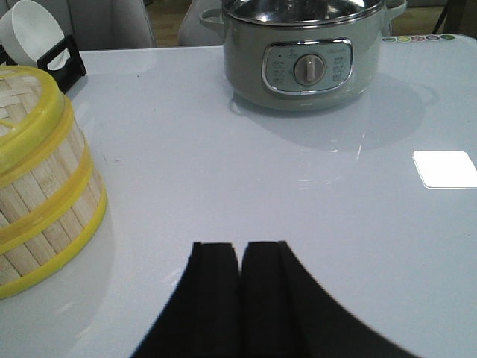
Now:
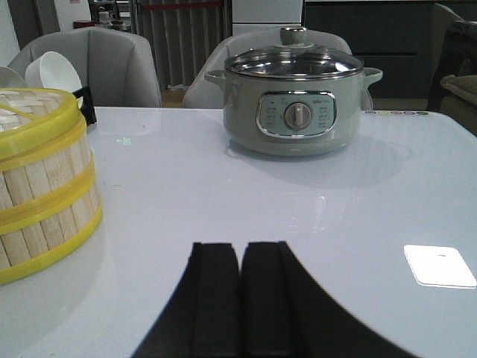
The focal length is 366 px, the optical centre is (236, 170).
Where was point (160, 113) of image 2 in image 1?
[154, 56]
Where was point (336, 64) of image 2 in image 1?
[352, 0]
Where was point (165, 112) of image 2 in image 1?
[159, 55]
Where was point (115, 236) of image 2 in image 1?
[123, 226]
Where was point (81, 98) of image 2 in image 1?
[66, 50]
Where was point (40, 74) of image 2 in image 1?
[14, 31]
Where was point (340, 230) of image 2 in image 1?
[358, 206]
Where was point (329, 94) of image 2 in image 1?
[345, 41]
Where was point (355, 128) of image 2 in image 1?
[374, 72]
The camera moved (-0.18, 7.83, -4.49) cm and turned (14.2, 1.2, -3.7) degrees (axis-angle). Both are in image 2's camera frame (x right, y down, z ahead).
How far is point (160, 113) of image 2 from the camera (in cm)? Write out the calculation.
In image 1: (154, 56)
Lens distortion: small
With the camera's turn undone = (154, 56) rotated by (-14.2, -1.2, 3.7) degrees = (154, 145)
Shift in y = 145 − 113 = 32 px
Pixels from centre = 145 − 170 = -25 px
Depth = (focal length × move down − pixels from centre × move ahead) / shift = (366 × 7.83 − (-25) × (-4.49)) / 32 = (2865.78 − 112.25) / 32 = 2753.53 / 32 = 86.0 cm
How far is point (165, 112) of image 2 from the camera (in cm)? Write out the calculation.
In image 1: (159, 55)
Lens distortion: small
With the camera's turn undone = (159, 55) rotated by (-14.2, -1.2, 3.7) degrees = (159, 144)
Shift in y = 144 − 112 = 32 px
Pixels from centre = 144 − 170 = -26 px
Depth = (focal length × move down − pixels from centre × move ahead) / shift = (366 × 7.83 − (-26) × (-4.49)) / 32 = (2865.78 − 116.74) / 32 = 2749.04 / 32 = 85.9 cm
